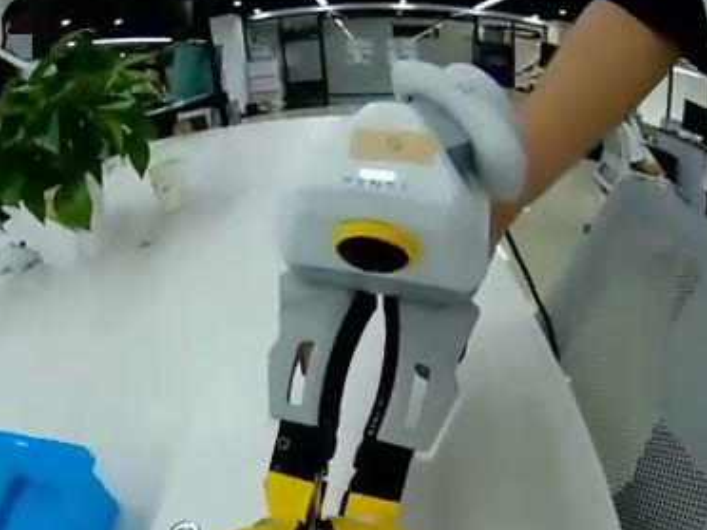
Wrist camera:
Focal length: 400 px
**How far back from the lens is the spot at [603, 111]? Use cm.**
20.5 centimeters

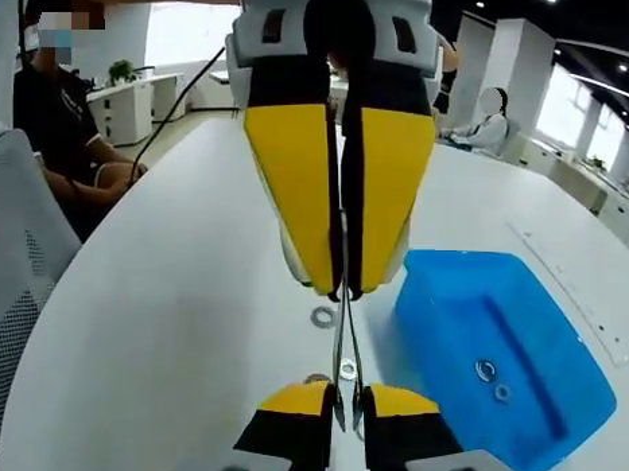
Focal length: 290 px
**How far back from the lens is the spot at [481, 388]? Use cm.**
15.1 centimeters

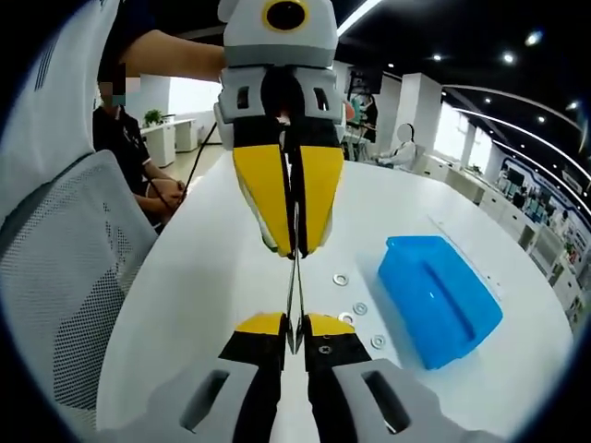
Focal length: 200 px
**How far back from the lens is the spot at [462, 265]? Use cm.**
19.6 centimeters

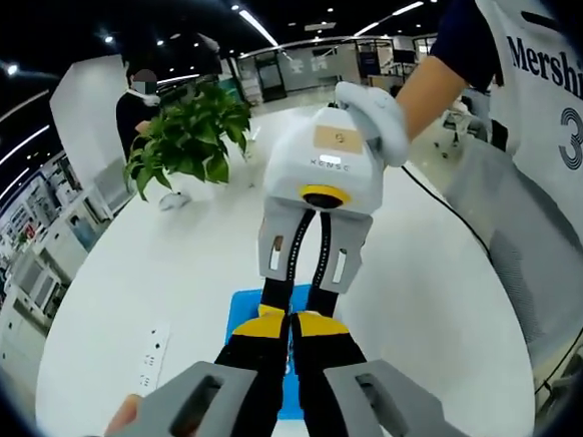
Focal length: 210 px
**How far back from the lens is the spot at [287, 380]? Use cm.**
20.6 centimeters

